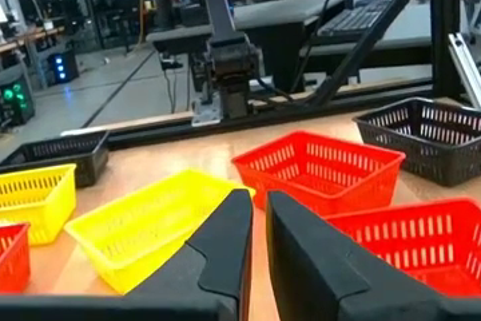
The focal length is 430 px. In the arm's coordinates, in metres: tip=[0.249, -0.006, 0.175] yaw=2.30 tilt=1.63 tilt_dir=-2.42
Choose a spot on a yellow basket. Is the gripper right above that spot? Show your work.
Yellow basket: at (130, 234)
Spot straight below the gripper: below the picture
Offset right in the picture ≈ -0.129 m
Offset up in the picture ≈ 0.299 m
Picture right, in the arm's axes = (cos(yaw), sin(yaw)) = (cos(2.30), sin(2.30)) = (-0.666, 0.746)
Picture up, in the arm's axes = (-sin(yaw), cos(yaw)) = (-0.746, -0.666)
Move = offset right × picture right + offset up × picture up = -0.129 × (-0.666, 0.746) + 0.299 × (-0.746, -0.666) = (-0.137, -0.295) m
New position = tip + move = (0.249, -0.006) + (-0.137, -0.295) = (0.112, -0.301) m
Distance to move = √((-0.137)² + (-0.295)²) = 0.325 m
Lined up (within 0.02 m)? 0.325 ≥ 0.02, so no
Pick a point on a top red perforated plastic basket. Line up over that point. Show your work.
Top red perforated plastic basket: at (336, 174)
Spot straight below the gripper: below the picture
Offset right in the picture ≈ 0.102 m
Offset up in the picture ≈ 0.372 m
Picture right, in the arm's axes = (cos(yaw), sin(yaw)) = (cos(2.30), sin(2.30)) = (-0.666, 0.746)
Picture up, in the arm's axes = (-sin(yaw), cos(yaw)) = (-0.746, -0.666)
Move = offset right × picture right + offset up × picture up = 0.102 × (-0.666, 0.746) + 0.372 × (-0.746, -0.666) = (-0.345, -0.172) m
New position = tip + move = (0.249, -0.006) + (-0.345, -0.172) = (-0.096, -0.178) m
Distance to move = √((-0.345)² + (-0.172)²) = 0.385 m
Lined up before moving (within 0.02 m)? 0.385 ≥ 0.02, so no
